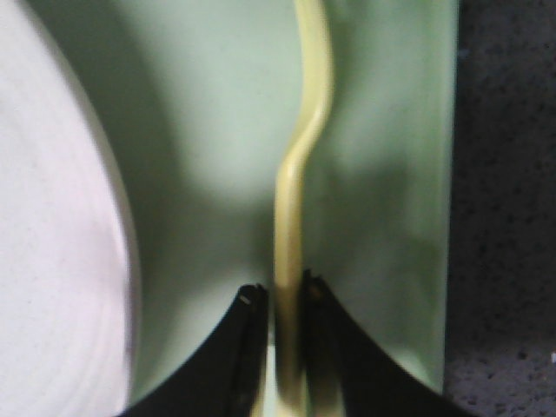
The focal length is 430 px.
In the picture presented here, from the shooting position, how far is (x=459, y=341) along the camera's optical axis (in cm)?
12.4

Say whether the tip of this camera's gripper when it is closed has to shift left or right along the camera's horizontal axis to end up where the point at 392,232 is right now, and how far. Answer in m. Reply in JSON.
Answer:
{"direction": "right", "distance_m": 0.029}

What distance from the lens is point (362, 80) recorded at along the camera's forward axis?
0.110 metres

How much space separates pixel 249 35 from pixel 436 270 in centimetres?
8.0

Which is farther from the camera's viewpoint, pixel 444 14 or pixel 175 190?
pixel 175 190

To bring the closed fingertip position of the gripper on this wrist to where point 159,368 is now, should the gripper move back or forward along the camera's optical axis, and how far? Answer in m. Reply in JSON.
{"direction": "forward", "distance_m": 0.022}

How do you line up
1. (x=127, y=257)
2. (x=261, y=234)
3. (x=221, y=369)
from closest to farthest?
(x=221, y=369), (x=127, y=257), (x=261, y=234)

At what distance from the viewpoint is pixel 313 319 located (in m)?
0.094

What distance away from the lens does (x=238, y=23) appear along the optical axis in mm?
112

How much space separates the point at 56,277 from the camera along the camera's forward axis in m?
0.135

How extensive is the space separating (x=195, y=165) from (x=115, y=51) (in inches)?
1.48

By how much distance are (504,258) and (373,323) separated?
0.040 metres

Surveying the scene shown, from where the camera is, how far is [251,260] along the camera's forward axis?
125 millimetres

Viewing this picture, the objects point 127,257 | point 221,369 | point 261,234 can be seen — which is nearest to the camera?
point 221,369

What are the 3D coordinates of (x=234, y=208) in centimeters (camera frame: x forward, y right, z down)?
(12.2, -1.2, 0.3)

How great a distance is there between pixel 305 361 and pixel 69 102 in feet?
0.272

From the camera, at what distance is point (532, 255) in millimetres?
115

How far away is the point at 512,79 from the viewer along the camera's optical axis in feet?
0.351

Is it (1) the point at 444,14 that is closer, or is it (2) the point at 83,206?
(1) the point at 444,14

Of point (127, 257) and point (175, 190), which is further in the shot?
point (175, 190)

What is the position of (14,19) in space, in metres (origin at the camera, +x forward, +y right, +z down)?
(0.091, -0.055, -0.038)

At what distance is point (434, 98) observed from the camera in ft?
0.347

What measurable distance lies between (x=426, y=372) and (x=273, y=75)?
92 mm

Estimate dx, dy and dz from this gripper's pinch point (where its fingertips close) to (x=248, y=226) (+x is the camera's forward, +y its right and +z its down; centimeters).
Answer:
(0.6, -1.1, -2.4)

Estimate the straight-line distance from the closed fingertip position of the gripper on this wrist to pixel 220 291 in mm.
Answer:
23

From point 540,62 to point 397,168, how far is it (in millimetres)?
42

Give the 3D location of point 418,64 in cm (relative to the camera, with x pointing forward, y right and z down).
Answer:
(10.6, 3.5, -3.3)
